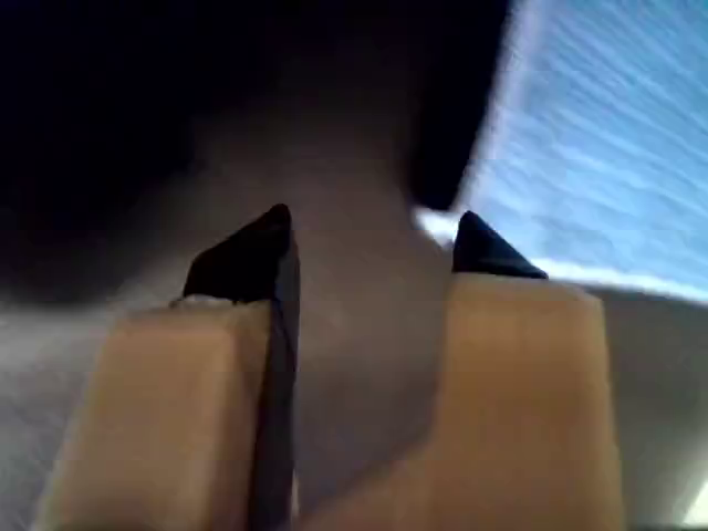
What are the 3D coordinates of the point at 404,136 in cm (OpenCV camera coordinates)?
(1.7, -5.8, 21.8)

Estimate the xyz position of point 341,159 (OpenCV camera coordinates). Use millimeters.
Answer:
(-7, -48, 211)

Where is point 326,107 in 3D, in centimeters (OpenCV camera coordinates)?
(-1.2, -6.4, 20.1)

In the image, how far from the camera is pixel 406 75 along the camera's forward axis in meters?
0.209

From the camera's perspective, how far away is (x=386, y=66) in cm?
20.5

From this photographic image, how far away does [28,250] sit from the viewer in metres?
0.179

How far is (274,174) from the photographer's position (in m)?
0.202

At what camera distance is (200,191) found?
0.635 ft

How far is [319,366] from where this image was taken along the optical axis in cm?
24.3

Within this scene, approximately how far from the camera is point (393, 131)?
0.215 metres

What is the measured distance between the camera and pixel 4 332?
0.185m

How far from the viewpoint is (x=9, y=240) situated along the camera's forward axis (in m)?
0.175

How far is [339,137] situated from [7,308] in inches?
4.99
